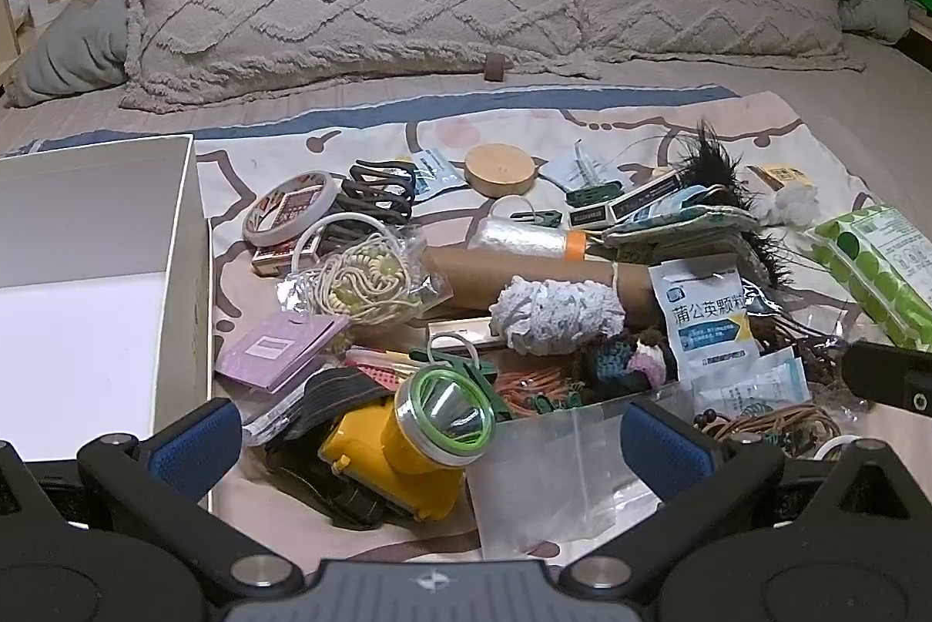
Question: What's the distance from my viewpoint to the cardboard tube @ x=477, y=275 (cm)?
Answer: Roughly 38.6 centimeters

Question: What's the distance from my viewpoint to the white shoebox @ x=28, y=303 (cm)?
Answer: Roughly 38.2 centimeters

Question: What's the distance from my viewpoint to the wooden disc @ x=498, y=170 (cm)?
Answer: Roughly 52.7 centimeters

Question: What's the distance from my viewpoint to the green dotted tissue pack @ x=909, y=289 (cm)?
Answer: Roughly 34.9 centimeters

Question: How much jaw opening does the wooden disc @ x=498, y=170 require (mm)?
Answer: Roughly 67 millimeters

